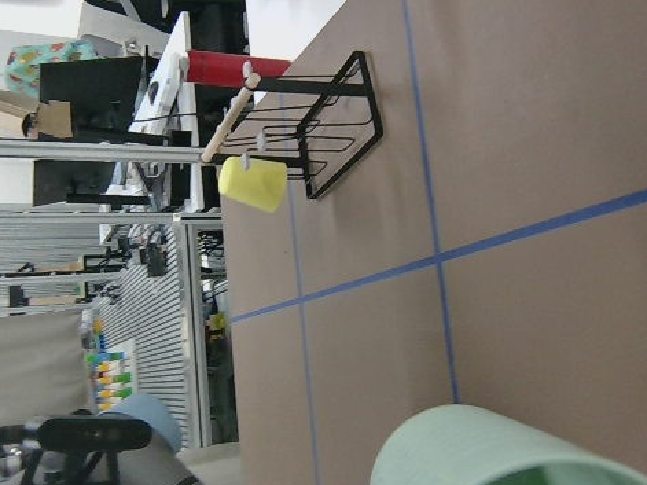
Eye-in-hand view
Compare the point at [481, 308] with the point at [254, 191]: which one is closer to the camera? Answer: the point at [481, 308]
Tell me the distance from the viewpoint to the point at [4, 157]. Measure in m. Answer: 1.330 meters
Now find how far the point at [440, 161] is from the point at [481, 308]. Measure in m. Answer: 0.168 meters
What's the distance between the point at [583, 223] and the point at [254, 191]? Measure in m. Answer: 0.510 meters
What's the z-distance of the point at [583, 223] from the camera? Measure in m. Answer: 0.533 meters
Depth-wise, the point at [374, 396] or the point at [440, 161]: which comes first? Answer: the point at [440, 161]
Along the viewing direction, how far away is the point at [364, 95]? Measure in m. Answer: 0.817 meters
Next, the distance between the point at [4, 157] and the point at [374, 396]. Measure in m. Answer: 0.974 meters
